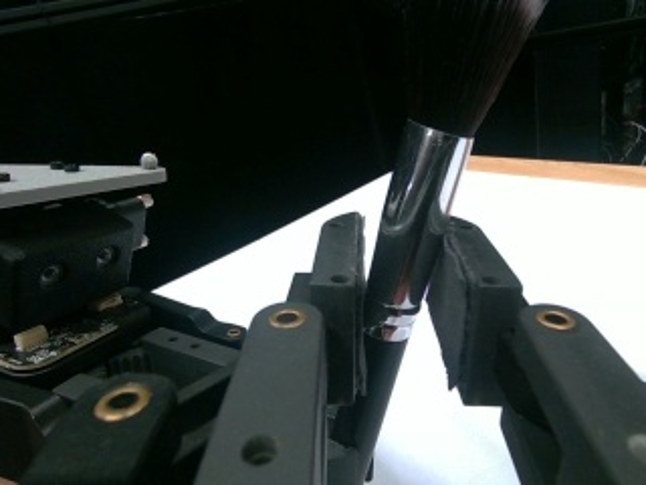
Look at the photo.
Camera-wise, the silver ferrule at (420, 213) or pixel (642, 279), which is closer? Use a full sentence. Of the silver ferrule at (420, 213) and pixel (642, 279), the shallower in depth is the silver ferrule at (420, 213).
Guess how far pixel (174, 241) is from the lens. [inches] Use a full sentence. Looking through the camera, pixel (174, 241) is about 44.1 in away.
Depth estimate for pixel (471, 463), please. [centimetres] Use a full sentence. The range from the camera to pixel (471, 463) is 19.5 cm.
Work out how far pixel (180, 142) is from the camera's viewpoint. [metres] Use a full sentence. Pixel (180, 142) appears at a camera distance of 1.084 m.
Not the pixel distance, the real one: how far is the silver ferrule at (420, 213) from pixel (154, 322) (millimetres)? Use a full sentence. The vector from the silver ferrule at (420, 213) to pixel (154, 322) has a length of 124 mm.
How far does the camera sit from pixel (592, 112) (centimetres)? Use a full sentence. The depth of pixel (592, 112) is 134.8 cm.
